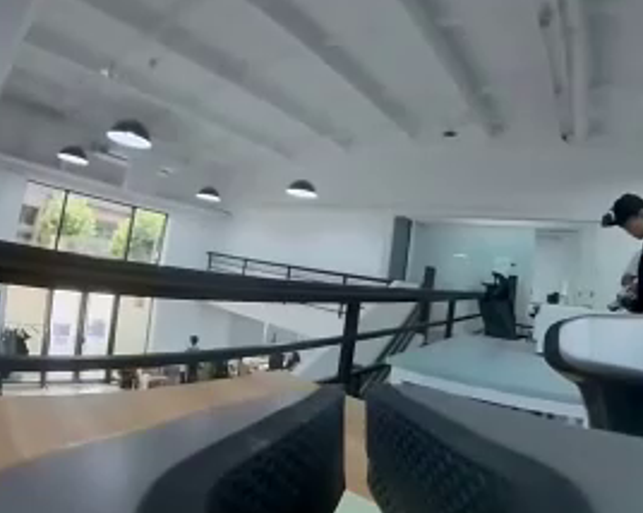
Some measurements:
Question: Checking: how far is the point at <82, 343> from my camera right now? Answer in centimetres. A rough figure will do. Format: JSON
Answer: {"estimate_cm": 761}

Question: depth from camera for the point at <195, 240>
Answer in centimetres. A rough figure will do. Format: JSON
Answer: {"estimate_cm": 821}

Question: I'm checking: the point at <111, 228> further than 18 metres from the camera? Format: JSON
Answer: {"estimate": false}

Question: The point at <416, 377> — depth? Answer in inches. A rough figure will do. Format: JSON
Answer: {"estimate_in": 54}

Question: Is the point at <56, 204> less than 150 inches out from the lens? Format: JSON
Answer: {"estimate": false}

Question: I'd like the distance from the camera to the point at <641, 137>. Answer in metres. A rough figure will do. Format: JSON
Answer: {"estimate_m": 4.23}

